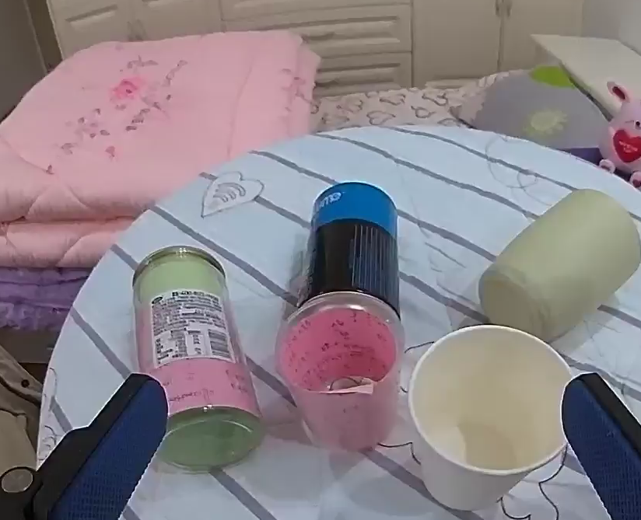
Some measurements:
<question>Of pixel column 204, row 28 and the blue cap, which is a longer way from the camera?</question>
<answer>pixel column 204, row 28</answer>
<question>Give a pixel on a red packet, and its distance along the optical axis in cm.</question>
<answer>Can't see any red packet.</answer>
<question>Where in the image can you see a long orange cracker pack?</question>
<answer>Not in view.</answer>
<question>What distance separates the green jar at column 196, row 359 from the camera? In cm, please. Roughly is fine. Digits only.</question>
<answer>24</answer>
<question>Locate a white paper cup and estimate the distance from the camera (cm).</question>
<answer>column 484, row 416, 25 centimeters</answer>
